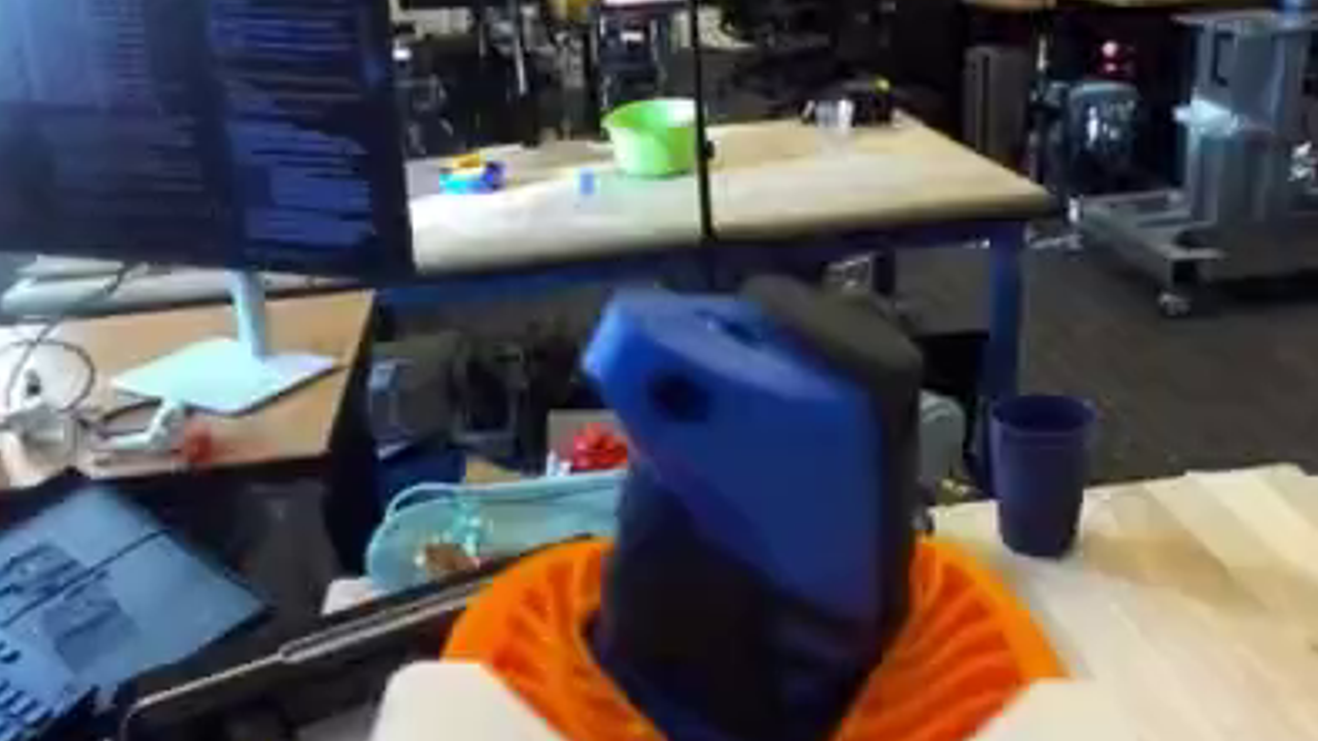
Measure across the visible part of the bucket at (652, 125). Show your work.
Actual size ≈ 15.6 cm
Opposite edges: (608, 137), (692, 137)
Size in the image = 692 - 608 = 84 px
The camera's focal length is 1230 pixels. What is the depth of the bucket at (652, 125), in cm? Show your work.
Depth = focal length * actual size / size in the image = 1230 * 15.6 / 84 = 228.4 cm
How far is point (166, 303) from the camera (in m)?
1.789
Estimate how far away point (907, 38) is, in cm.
455.0
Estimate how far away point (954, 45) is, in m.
4.526
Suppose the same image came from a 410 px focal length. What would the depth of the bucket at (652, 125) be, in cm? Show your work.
Depth = focal length * actual size / size in the image = 410 * 15.6 / 84 = 76.1 cm
